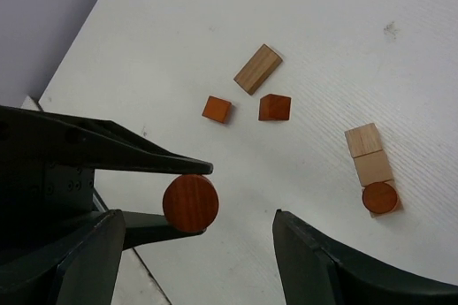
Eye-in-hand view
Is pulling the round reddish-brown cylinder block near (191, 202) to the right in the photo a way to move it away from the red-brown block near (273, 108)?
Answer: no
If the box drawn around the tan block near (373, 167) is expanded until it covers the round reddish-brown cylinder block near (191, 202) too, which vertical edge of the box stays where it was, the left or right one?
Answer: right
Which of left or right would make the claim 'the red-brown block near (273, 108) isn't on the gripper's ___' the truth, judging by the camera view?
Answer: left
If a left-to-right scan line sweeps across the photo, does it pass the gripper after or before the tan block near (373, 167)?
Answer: before
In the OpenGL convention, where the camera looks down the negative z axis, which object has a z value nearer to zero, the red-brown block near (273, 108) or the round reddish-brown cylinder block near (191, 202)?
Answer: the round reddish-brown cylinder block
